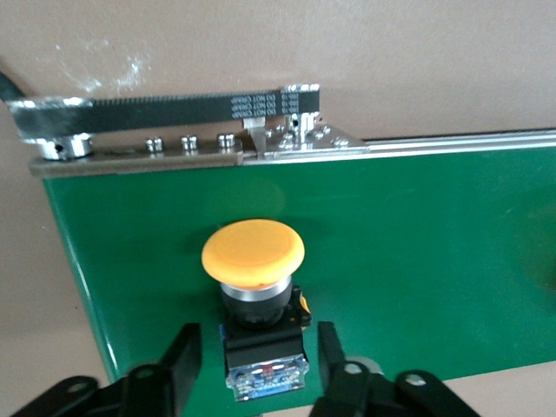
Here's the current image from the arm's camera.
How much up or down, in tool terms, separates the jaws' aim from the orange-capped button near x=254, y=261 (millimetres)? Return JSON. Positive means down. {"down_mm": -45}
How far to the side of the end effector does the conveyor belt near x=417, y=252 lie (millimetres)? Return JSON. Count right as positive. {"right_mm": 79}
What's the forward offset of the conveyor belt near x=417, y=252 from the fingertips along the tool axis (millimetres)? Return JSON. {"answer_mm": 7}
